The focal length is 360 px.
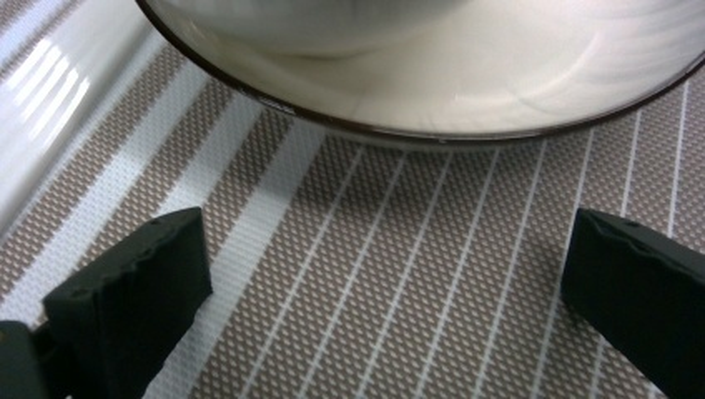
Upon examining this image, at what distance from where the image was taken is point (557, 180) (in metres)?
0.106

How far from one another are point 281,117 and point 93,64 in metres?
0.067

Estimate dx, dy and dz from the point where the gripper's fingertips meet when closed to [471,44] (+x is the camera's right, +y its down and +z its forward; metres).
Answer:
(0.030, -0.057, 0.004)

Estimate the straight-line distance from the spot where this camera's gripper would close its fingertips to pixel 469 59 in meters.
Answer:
0.058

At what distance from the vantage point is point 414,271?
9.6cm

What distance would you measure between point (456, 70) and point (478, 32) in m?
0.019

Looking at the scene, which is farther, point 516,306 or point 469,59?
point 469,59

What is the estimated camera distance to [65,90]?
0.381ft

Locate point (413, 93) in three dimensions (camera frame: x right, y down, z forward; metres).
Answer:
(0.018, -0.031, 0.108)

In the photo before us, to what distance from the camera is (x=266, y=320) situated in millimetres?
92

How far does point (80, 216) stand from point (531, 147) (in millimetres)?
134

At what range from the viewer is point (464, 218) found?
0.334 feet

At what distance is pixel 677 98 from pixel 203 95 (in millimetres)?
154

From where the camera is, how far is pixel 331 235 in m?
0.100

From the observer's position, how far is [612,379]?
0.283ft

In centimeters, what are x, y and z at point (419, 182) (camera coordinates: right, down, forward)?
(2.0, -0.5, 10.6)

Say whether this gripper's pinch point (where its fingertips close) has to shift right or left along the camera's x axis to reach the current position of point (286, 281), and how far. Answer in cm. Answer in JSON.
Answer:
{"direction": "left", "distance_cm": 2.6}

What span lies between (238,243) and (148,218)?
0.090ft

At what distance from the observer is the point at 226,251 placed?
0.099 meters

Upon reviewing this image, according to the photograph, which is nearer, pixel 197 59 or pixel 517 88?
pixel 197 59

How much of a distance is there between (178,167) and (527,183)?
0.104 metres

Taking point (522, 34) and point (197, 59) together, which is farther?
point (522, 34)

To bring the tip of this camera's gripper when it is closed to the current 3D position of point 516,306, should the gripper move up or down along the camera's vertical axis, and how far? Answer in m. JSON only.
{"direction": "down", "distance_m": 0.021}

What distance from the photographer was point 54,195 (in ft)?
0.344

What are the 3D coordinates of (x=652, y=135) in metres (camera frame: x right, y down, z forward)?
(0.093, -0.020, 0.111)
